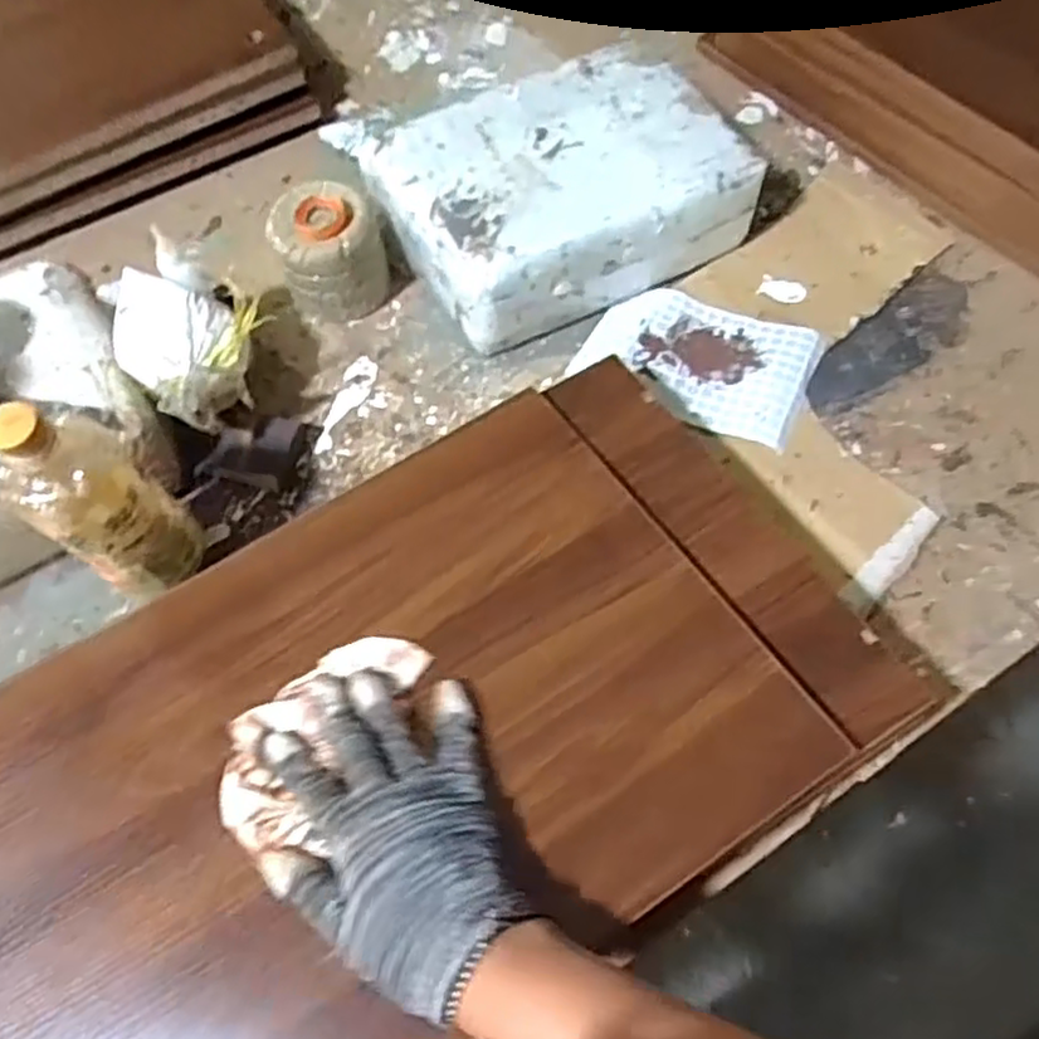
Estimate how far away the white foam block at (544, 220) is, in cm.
72.3
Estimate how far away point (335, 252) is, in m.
0.675
